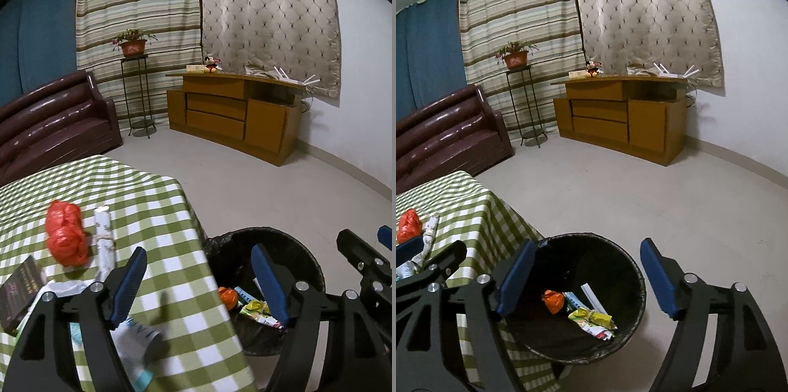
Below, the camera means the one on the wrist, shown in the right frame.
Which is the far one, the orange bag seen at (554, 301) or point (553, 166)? point (553, 166)
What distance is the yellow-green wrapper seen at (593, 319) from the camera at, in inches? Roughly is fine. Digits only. 11
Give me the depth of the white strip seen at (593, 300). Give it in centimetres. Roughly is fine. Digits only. 29
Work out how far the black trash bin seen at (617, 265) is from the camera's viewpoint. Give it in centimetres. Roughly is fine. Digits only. 29
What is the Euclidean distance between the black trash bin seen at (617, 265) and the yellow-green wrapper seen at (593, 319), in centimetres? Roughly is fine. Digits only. 11
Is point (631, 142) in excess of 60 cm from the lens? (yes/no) Yes
